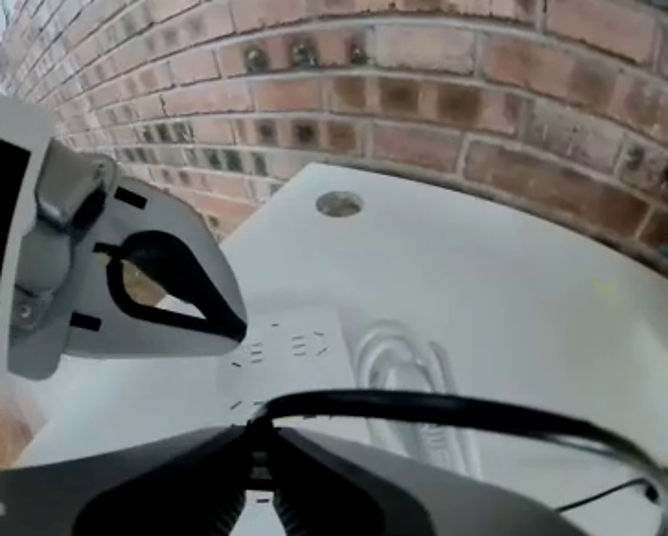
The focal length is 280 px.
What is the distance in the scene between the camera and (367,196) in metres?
0.36

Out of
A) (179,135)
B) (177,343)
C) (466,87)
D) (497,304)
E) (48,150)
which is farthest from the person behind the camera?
(179,135)

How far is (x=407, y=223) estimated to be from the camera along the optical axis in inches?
12.47

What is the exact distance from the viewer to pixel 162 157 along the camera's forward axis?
0.58m

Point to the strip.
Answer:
(297, 326)

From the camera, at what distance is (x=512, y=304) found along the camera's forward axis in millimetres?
239

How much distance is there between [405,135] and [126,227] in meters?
0.34

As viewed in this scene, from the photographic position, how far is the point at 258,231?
31.7 cm

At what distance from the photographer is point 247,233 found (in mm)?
315

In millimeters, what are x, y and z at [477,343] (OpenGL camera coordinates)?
(116, -57, -213)

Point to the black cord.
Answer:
(472, 415)

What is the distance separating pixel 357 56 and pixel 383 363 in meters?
0.34

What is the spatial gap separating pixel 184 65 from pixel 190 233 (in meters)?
0.46

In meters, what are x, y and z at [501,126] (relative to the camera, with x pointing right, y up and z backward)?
(0.192, 0.157, -0.287)

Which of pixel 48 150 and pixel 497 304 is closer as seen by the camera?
pixel 48 150

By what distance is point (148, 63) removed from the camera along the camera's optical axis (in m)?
0.40

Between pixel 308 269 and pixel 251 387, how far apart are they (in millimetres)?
127

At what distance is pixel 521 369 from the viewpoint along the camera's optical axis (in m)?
0.20

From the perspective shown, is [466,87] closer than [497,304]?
No
